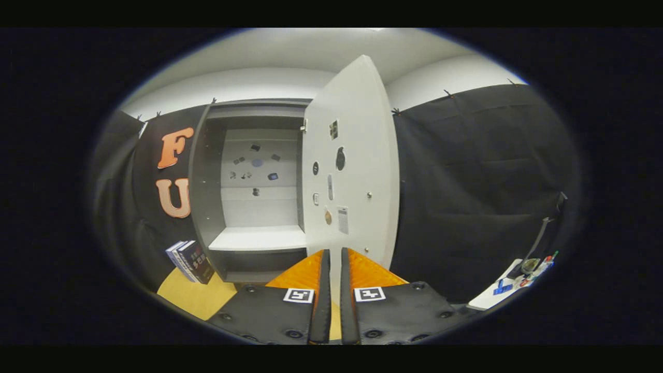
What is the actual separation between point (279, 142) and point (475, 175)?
114.3 centimetres

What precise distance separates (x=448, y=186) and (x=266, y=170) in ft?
3.534

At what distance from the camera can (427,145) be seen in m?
1.043

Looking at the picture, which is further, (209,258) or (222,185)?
(222,185)

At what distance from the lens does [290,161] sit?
2.670ft

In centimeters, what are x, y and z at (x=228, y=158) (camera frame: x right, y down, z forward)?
(-52.4, -19.5, 69.2)

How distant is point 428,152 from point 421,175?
0.200 metres

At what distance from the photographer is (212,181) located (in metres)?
0.570

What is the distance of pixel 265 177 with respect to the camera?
2.522 feet

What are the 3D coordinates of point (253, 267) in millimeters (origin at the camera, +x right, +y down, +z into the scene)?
(-408, 421, 691)

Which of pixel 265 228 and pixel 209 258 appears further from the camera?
pixel 265 228

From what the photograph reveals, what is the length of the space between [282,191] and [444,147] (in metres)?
1.059

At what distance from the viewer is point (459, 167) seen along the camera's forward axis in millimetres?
858

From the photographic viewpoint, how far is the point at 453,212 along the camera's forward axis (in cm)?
88.1

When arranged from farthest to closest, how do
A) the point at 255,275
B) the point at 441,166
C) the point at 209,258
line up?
the point at 441,166 → the point at 255,275 → the point at 209,258

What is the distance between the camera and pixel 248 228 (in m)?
0.710

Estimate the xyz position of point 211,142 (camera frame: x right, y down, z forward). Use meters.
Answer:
(-0.505, -0.236, 0.525)

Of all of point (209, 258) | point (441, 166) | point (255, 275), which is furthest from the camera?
point (441, 166)

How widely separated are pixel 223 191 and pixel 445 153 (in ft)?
4.350

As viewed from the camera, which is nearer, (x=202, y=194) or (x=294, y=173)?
(x=202, y=194)

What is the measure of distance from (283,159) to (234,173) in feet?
0.843

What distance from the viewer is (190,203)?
37.8cm

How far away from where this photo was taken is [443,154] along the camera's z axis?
37.37 inches
